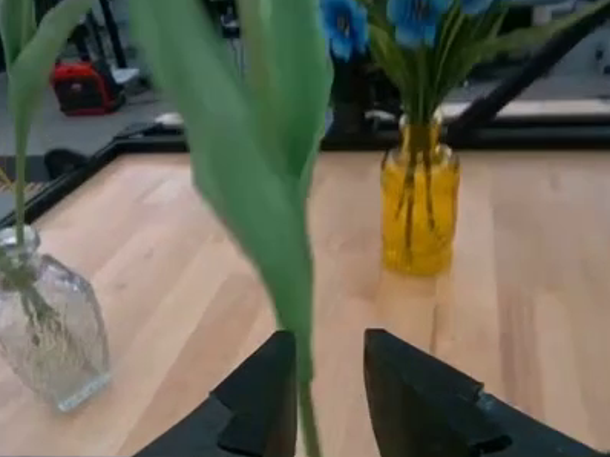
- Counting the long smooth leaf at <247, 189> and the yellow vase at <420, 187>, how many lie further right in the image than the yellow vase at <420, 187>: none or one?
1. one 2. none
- 2.
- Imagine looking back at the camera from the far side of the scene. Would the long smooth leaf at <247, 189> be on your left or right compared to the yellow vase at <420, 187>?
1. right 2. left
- 1.
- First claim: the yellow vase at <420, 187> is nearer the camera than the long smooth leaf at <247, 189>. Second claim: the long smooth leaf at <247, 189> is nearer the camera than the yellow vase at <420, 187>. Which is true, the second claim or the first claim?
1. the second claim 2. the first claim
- 1.
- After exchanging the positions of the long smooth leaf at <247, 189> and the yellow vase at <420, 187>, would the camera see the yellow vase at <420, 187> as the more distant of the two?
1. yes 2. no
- 2.
